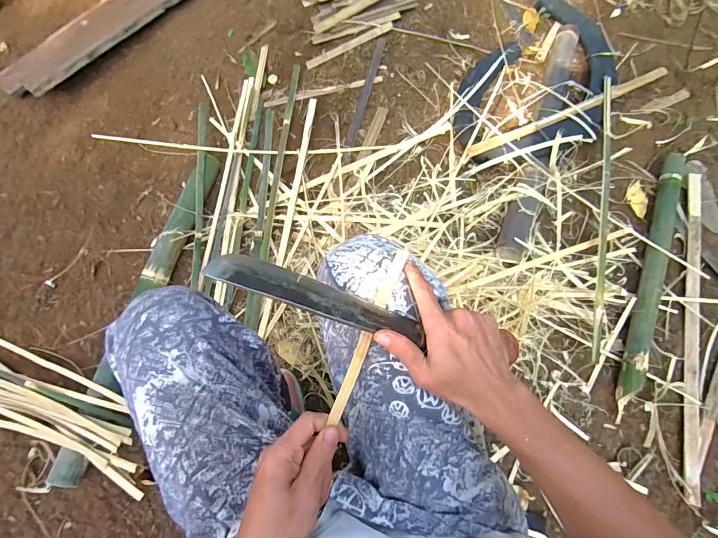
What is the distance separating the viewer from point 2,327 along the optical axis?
2.957ft

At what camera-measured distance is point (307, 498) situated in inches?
13.01

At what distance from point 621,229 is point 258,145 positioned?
2.933 ft

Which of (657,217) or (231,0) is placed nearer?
(657,217)

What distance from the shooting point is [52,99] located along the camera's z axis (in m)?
1.175

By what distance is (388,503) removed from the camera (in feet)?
1.417

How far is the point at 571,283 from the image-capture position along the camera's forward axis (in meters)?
0.842

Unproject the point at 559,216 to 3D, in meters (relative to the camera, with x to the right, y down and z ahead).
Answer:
(0.467, -0.122, 0.903)

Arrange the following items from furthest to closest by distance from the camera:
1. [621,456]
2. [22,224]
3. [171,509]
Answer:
[22,224], [621,456], [171,509]

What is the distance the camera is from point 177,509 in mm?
406

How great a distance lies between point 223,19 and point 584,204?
1145mm

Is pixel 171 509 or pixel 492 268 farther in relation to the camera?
pixel 492 268

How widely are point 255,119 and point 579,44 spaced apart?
935 mm

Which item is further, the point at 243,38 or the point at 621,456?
the point at 243,38

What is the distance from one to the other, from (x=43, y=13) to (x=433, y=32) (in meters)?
1.312

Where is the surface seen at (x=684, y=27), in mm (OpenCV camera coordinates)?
(946, -702, 1127)

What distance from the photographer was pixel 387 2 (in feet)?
3.541

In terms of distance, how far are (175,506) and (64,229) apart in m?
0.880

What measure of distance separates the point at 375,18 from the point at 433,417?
107.4 cm

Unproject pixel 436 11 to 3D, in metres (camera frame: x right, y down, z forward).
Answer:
(0.225, -0.744, 1.120)

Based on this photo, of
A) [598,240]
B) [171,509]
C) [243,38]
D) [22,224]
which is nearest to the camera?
[171,509]

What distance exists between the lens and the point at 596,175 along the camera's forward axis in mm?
936

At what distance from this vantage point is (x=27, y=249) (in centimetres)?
97.6
